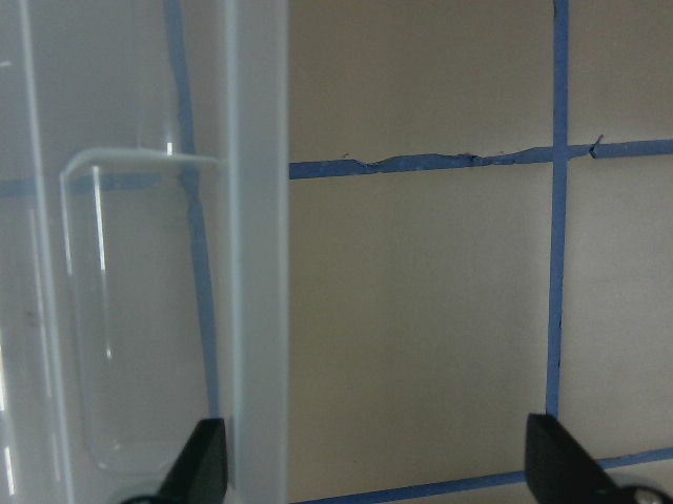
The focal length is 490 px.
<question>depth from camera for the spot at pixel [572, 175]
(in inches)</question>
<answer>Around 12.9 in</answer>
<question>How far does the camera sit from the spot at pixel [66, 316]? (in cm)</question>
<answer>Around 30.3 cm</answer>
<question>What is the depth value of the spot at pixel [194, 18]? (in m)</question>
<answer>Around 0.281 m</answer>
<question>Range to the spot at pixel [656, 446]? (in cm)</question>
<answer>Around 38.0 cm</answer>
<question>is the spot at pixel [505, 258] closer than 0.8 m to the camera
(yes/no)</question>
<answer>Yes</answer>
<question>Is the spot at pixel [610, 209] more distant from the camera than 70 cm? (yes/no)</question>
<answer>No</answer>
